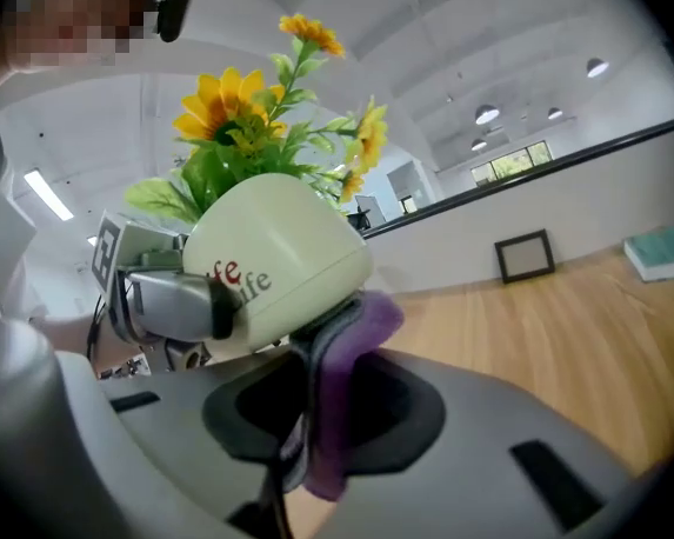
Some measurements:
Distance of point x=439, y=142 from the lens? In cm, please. 432.5 cm
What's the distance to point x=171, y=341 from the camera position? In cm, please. 10.3 cm
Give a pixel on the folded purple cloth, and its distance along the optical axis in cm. x=353, y=332, 8.4 cm
